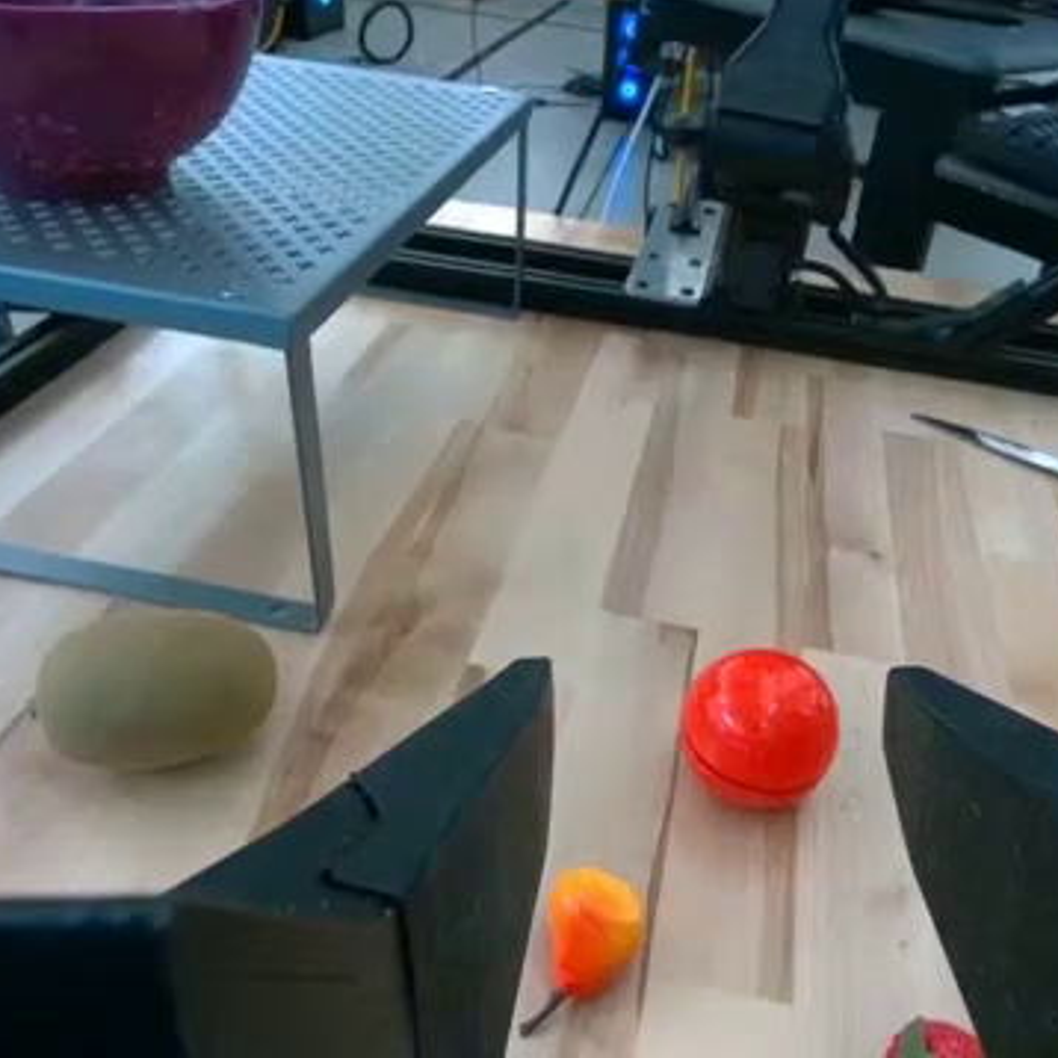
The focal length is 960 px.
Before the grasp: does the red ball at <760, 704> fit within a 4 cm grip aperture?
no
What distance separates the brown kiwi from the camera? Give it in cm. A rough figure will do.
30 cm
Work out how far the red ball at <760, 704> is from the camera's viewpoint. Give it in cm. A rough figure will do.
32 cm
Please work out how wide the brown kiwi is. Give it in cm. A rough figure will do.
5 cm
